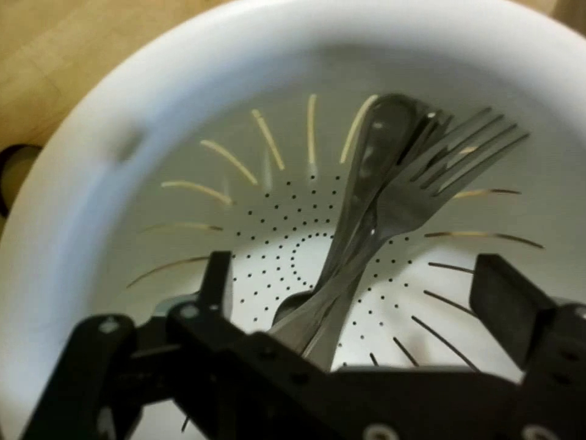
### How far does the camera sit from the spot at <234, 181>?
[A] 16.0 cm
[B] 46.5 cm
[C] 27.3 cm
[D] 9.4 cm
C

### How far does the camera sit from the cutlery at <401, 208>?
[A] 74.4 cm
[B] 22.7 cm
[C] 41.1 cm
B

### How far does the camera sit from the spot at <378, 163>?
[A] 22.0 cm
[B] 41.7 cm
A

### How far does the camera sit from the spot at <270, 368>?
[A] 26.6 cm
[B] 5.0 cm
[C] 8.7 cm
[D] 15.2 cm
C

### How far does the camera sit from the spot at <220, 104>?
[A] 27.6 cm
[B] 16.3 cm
B

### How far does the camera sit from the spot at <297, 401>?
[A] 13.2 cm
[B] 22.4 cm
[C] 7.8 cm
C

